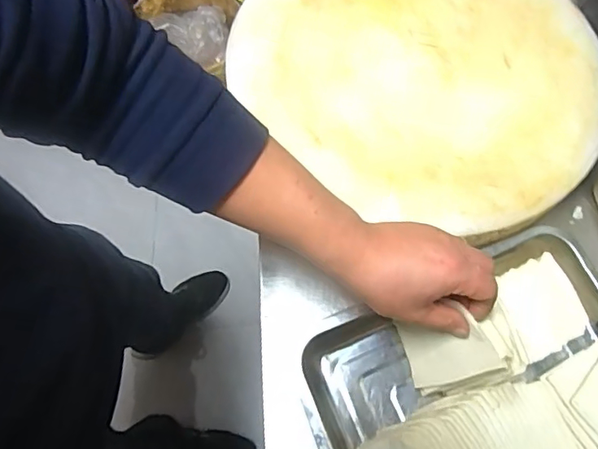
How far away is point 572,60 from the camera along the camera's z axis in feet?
1.942

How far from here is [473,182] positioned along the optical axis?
53.4 cm

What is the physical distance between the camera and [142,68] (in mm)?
342

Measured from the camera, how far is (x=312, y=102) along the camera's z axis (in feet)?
1.930

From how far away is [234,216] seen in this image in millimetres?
407

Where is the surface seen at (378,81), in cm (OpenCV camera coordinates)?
(9.7, -17.2, 59.9)

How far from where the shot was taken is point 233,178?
38.8 cm

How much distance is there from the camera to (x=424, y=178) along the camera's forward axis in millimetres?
542

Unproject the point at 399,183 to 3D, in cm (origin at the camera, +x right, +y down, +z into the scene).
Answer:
(10.9, -4.5, 54.4)

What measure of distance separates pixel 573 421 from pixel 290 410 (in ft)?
0.963

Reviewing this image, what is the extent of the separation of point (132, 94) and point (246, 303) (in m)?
1.090

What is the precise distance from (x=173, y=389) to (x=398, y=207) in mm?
974

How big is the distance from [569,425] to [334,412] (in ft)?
0.770

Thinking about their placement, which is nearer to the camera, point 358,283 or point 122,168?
point 122,168

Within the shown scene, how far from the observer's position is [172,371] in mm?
1327

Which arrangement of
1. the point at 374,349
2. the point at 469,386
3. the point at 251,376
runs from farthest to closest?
1. the point at 251,376
2. the point at 374,349
3. the point at 469,386

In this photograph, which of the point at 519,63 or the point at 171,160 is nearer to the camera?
the point at 171,160

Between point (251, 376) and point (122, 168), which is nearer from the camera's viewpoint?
point (122, 168)

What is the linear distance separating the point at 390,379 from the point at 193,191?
30.0 centimetres

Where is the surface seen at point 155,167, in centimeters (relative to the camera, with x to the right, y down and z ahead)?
(-10.2, -4.2, 37.9)

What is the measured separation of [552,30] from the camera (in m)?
0.610

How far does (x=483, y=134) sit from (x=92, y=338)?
434 mm

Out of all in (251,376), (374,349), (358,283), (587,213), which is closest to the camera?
(358,283)
